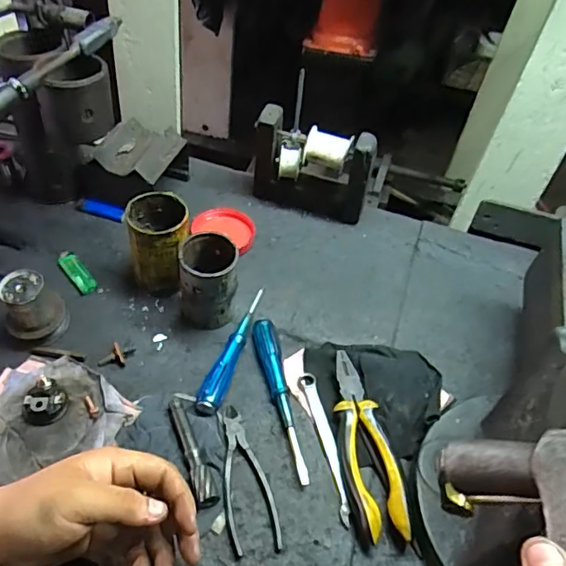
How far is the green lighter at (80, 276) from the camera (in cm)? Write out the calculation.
Opposite edges: (62, 253), (92, 293)
True size parallel to the image plane ≈ 6.9 cm
Size in pixels = √((92 − 62)² + (293 − 253)²) = 50 px
Focal length ≈ 520 px
Depth = focal length × true size ÷ size in pixels = 520 × 6.9 ÷ 50 = 71.8 cm
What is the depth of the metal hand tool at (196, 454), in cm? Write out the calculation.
Opposite edges: (176, 394), (209, 507)
True size parallel to the image plane ≈ 11.9 cm
Size in pixels = √((209 − 176)² + (507 − 394)²) = 118 px
Depth = focal length × true size ÷ size in pixels = 520 × 11.9 ÷ 118 = 52.4 cm
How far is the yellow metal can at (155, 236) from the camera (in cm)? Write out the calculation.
Opposite edges: (155, 190), (155, 294)
True size parallel to the image plane ≈ 13.3 cm
Size in pixels = 294 − 190 = 104 px
Depth = focal length × true size ÷ size in pixels = 520 × 13.3 ÷ 104 = 66.5 cm
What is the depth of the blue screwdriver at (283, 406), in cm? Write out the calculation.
Opposite edges: (260, 319), (301, 486)
True size parallel to the image plane ≈ 19.1 cm
Size in pixels = √((301 − 260)² + (486 − 319)²) = 172 px
Depth = focal length × true size ÷ size in pixels = 520 × 19.1 ÷ 172 = 57.7 cm
